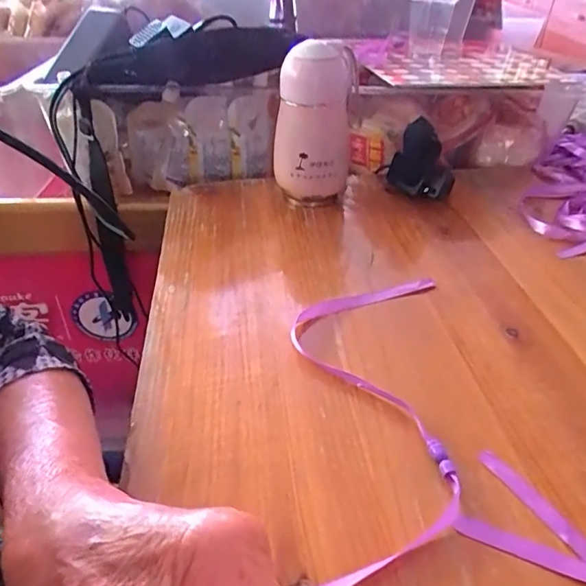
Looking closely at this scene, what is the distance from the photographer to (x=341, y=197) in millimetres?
545

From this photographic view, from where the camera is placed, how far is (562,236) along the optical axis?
1.604 ft

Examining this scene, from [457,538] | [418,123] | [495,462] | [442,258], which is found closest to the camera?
[457,538]

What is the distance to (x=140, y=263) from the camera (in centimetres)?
64.0

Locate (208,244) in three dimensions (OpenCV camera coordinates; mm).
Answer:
(-81, -46, 480)

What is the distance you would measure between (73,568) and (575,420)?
0.284m

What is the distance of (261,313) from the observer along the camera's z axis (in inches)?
15.39

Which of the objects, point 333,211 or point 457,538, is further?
point 333,211

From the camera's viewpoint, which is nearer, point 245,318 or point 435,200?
point 245,318

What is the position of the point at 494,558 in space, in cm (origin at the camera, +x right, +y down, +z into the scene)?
(9.6, 12.7, 23.9)

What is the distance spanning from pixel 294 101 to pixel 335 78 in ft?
0.144

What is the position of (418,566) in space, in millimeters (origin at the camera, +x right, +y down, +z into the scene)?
(59, 129, 236)

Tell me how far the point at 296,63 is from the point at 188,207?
7.30 inches

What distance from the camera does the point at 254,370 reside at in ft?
1.119

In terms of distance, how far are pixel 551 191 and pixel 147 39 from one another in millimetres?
488

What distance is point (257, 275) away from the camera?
441 mm

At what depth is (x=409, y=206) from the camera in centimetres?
54.4

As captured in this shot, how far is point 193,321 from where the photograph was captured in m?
0.388

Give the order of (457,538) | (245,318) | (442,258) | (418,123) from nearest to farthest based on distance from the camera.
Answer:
1. (457,538)
2. (245,318)
3. (442,258)
4. (418,123)

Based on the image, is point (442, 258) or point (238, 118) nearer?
point (442, 258)

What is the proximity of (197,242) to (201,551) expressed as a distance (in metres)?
0.369

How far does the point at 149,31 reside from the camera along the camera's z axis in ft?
1.906

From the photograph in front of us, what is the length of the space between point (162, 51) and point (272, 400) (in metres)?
0.451
